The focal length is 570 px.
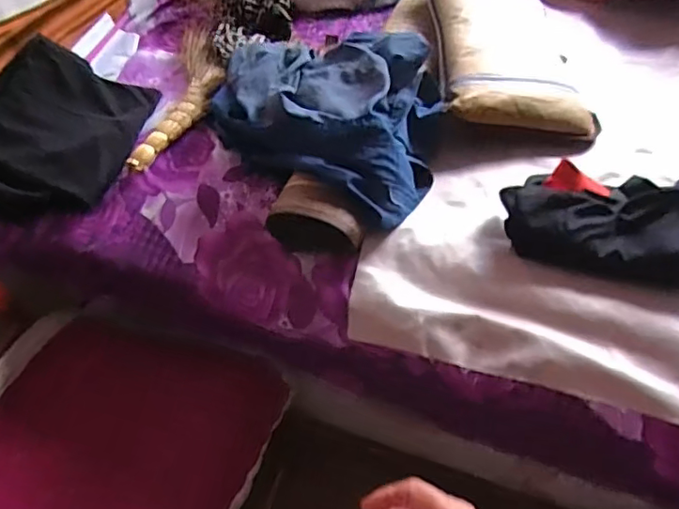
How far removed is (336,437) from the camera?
116.1cm

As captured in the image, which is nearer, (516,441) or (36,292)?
(516,441)

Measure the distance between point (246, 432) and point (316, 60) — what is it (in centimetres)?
60.6

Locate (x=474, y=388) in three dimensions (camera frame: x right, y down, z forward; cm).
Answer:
(16.4, 16.2, 69.0)

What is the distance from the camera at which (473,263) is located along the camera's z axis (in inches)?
29.38

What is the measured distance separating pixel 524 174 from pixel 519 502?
26.08 inches

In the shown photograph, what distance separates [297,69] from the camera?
36.79 inches

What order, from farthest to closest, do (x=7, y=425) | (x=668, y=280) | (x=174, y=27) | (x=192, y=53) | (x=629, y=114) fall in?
(x=174, y=27), (x=192, y=53), (x=629, y=114), (x=7, y=425), (x=668, y=280)

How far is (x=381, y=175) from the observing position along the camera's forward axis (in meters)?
0.772

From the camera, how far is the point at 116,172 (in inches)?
36.20

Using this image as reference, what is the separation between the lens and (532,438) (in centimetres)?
71.7

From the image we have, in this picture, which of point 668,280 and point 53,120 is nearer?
point 668,280

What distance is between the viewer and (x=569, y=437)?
2.271 feet

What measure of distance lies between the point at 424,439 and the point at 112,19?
1.081 m

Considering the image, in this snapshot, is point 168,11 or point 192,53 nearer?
point 192,53

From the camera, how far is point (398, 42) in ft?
2.938

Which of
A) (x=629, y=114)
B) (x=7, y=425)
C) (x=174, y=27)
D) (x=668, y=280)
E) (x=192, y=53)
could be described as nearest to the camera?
(x=668, y=280)

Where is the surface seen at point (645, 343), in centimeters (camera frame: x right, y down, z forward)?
(35.6, 10.3, 66.6)

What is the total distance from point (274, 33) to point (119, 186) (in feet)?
1.523

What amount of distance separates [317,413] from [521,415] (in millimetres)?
551

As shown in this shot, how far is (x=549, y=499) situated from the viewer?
109.2cm

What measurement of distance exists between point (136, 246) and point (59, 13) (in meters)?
0.531

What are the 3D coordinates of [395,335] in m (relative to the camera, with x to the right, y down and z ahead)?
(0.071, 0.102, 0.718)
